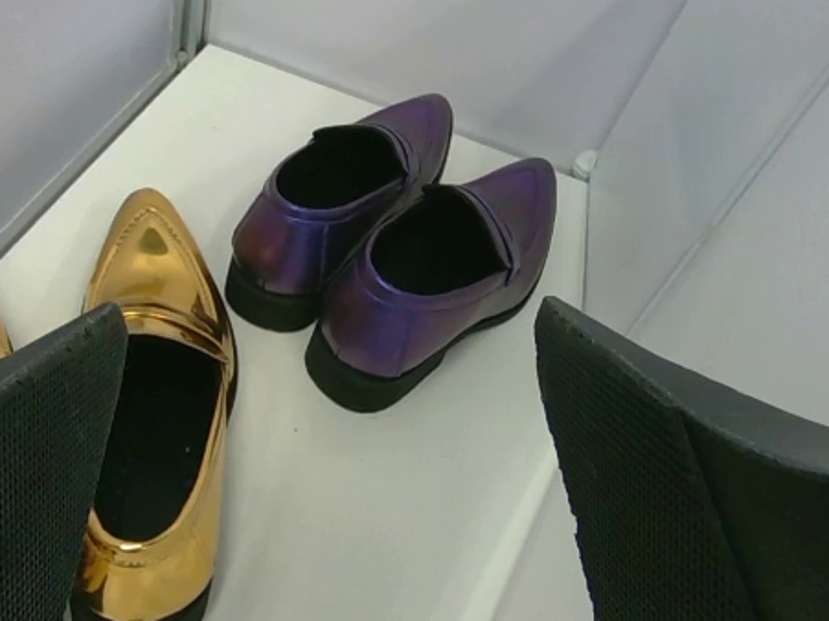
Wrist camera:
Operator: If things can only be pushed leftward in the camera's view, which of the purple shoe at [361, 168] or the gold loafer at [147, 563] should be pushed to widen the gap between them?
Robot: the gold loafer
Operator: Facing the camera, which way do I nudge the purple shoe so it gets nearer the gold loafer, my left or right?
Robot: right
Operator: Adding atmospheric haze in post, where far objects fade toward gray, which of the gold loafer or the purple shoe would fade more toward gray?
Robot: the purple shoe
